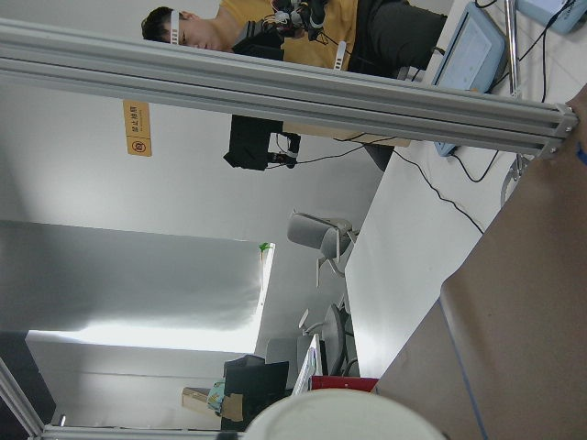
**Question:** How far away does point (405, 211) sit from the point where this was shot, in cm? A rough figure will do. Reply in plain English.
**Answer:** Relative to the camera, point (405, 211) sits at a depth of 128 cm.

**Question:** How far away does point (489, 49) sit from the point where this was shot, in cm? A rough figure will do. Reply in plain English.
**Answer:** Relative to the camera, point (489, 49) sits at a depth of 87 cm.

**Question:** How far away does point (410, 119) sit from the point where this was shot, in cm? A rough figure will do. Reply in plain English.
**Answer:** Relative to the camera, point (410, 119) sits at a depth of 51 cm.

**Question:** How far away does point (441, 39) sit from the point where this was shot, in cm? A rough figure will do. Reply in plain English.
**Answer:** Relative to the camera, point (441, 39) sits at a depth of 113 cm.

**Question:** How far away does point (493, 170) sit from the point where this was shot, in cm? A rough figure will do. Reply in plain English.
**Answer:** Relative to the camera, point (493, 170) sits at a depth of 87 cm.

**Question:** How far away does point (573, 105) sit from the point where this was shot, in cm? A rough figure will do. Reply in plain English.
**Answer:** Relative to the camera, point (573, 105) sits at a depth of 53 cm.

